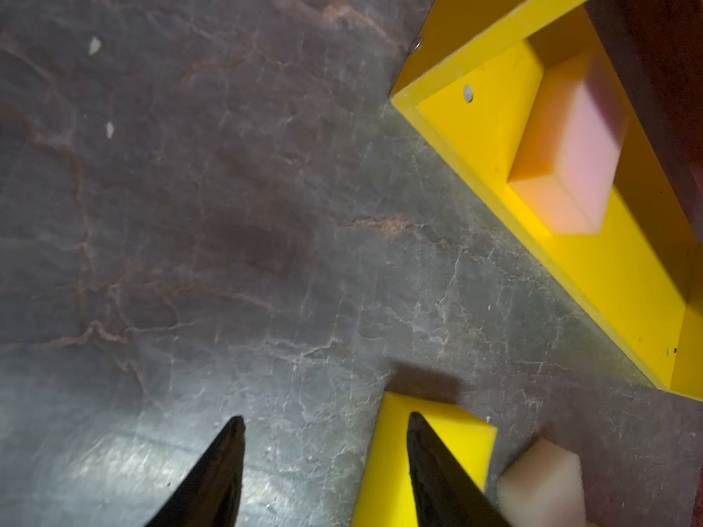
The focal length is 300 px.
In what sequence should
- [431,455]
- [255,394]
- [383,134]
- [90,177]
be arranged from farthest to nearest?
1. [383,134]
2. [255,394]
3. [90,177]
4. [431,455]

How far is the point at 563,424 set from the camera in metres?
0.30

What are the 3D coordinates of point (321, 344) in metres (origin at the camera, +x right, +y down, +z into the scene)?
(-0.017, 0.041, 0.160)

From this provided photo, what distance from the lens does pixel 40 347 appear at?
0.322ft

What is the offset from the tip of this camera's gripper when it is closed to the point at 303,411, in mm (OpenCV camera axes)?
(-17, 22, 61)

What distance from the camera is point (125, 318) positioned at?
0.11 m

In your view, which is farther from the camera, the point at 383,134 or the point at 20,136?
the point at 383,134

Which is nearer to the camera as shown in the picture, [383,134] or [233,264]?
[233,264]

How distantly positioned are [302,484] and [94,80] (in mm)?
195

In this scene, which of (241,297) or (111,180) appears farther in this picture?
(241,297)

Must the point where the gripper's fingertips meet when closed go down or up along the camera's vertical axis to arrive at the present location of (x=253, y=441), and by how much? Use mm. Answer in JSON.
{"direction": "down", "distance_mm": 30}

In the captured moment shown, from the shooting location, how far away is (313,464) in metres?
0.16

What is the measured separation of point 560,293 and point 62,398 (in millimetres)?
352

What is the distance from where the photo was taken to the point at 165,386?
0.12m

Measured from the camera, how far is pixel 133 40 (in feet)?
0.36

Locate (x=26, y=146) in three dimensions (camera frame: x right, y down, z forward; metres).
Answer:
(-0.115, -0.039, 0.095)

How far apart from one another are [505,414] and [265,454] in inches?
7.73

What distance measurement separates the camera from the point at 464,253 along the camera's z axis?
8.61 inches

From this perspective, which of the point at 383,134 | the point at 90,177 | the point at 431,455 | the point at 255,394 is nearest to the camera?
the point at 431,455

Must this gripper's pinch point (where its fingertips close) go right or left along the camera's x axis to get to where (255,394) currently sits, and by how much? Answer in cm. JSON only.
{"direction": "left", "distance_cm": 3.8}

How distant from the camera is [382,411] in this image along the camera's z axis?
0.18 metres

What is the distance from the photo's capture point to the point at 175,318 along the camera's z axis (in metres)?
0.12

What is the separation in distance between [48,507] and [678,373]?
23.85 inches

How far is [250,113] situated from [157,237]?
0.223 ft

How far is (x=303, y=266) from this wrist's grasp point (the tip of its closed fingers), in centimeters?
7.8

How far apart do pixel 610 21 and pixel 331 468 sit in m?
0.47

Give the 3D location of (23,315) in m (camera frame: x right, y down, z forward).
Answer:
(-0.117, 0.017, 0.096)
